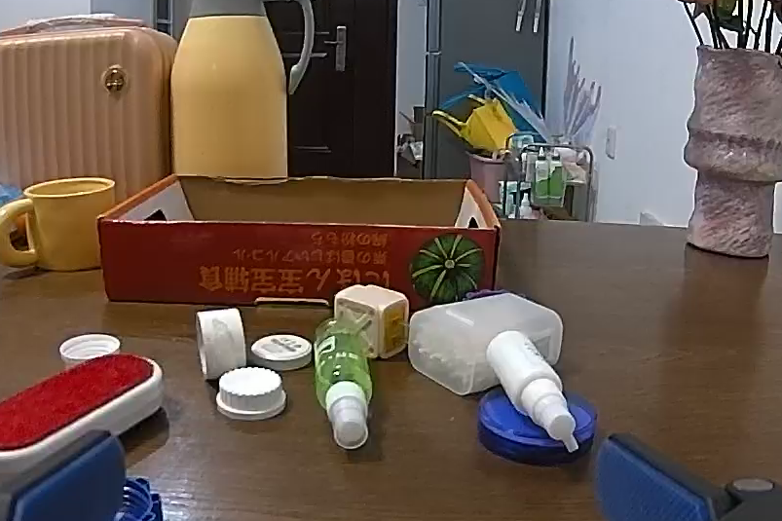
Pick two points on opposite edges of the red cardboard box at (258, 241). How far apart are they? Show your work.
Physical size ≈ 32.4 cm
Opposite edges: (99, 239), (496, 244)
Size in the image = √((496 - 99)² + (244 - 239)²) = 397 px
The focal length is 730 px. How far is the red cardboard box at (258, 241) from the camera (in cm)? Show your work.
Distance from the camera = focal length × physical size / size in the image = 730 × 32.4 / 397 = 59.6 cm
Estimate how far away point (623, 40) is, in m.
1.96
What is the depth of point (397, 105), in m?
4.96
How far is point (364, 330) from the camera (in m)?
0.49
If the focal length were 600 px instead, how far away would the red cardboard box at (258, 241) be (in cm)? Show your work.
Distance from the camera = focal length × physical size / size in the image = 600 × 32.4 / 397 = 49.0 cm
